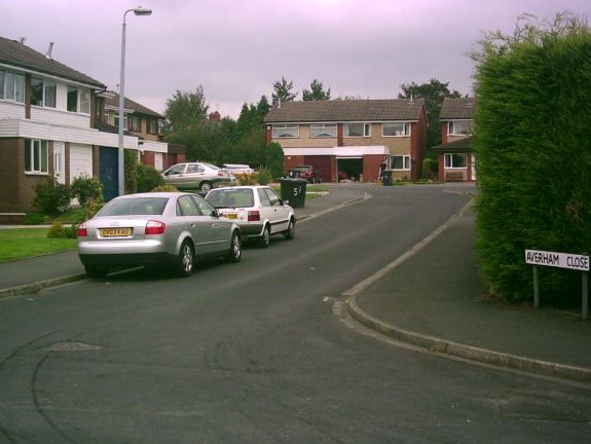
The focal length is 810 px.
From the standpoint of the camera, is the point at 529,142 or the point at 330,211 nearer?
the point at 529,142

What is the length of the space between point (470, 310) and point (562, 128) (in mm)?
2722

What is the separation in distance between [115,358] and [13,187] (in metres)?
24.9

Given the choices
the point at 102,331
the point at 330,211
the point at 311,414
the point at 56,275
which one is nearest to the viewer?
the point at 311,414

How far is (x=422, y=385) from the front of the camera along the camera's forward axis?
7481 mm

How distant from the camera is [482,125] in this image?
1165cm

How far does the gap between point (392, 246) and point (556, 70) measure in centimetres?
1130

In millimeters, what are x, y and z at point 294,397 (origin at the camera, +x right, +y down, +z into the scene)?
(-9, 1518, 7048)

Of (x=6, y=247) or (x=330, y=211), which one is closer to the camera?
(x=6, y=247)

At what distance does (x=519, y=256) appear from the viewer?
11.2 m

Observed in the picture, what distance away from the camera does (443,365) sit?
837 centimetres

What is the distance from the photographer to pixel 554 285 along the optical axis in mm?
10856

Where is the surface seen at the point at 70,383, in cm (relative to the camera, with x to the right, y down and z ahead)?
(-207, 149, 751)

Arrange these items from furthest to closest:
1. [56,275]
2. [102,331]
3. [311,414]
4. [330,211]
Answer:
[330,211], [56,275], [102,331], [311,414]

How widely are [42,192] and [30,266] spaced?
48.8 feet

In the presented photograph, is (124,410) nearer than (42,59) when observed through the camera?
Yes

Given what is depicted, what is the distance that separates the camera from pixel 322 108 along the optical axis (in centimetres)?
7684

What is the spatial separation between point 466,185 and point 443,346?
162 feet

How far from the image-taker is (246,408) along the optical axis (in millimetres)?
6648

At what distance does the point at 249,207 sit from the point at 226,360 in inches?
517

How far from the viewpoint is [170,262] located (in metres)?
15.2

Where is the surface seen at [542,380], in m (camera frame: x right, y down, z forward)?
(2.36, 1.52, 7.73)

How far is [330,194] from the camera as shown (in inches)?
1774
